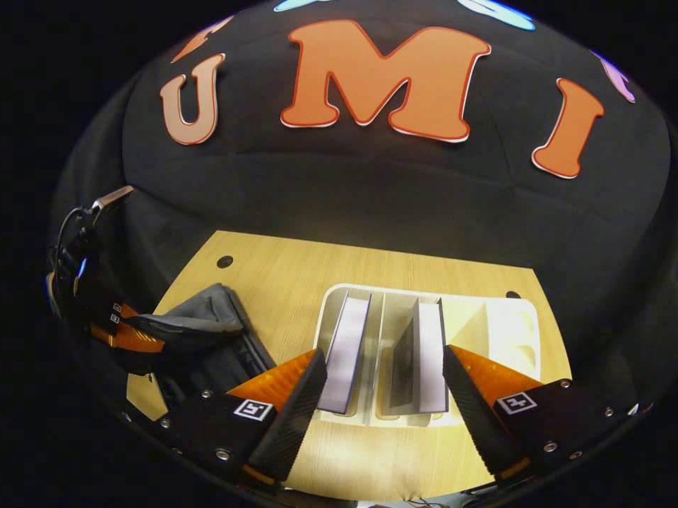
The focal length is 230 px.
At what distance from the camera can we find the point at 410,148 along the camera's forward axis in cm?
36.8

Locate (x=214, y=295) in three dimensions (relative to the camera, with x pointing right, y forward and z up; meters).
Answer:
(-0.294, 0.461, -0.105)

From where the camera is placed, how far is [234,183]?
1.757 ft

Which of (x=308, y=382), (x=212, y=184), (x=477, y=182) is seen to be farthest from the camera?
(x=212, y=184)

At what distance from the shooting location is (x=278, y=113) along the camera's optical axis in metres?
0.354

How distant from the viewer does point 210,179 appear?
53.3 cm

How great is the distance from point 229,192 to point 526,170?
29.06 inches

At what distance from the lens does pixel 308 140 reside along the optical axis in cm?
39.9

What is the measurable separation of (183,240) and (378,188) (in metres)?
0.728

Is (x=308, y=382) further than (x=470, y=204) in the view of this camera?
No

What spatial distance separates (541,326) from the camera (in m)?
0.373

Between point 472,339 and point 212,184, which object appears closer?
point 472,339

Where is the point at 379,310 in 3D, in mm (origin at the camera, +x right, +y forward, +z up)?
(64, 351, -103)

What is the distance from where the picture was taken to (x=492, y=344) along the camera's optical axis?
0.239 m

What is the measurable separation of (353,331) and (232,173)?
528 mm

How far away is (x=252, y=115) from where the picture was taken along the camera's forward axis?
0.361m

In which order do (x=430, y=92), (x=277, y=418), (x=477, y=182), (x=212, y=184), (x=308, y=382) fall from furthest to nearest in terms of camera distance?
(x=212, y=184)
(x=477, y=182)
(x=430, y=92)
(x=308, y=382)
(x=277, y=418)

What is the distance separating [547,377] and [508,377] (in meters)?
0.474

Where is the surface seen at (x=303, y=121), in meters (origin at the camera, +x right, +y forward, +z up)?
(-0.080, 0.361, 0.287)

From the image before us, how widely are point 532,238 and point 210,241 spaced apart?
3.350 ft

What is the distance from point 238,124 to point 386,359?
0.629 meters

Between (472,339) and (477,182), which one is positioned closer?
(472,339)

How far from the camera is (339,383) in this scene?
17.2 cm
